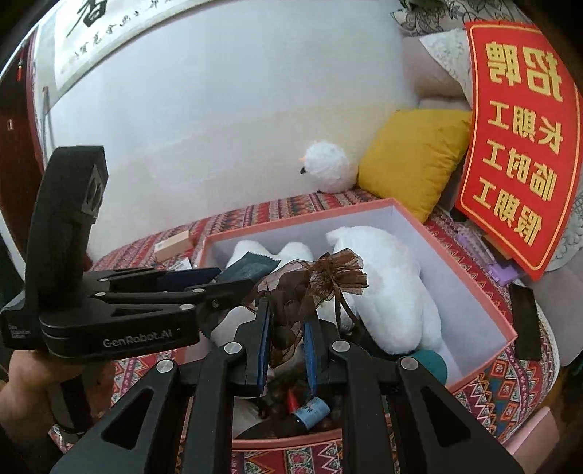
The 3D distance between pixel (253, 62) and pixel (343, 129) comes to 14.9 in.
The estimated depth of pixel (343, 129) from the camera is 27.1 in.
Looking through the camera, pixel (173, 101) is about 25.1 in away.
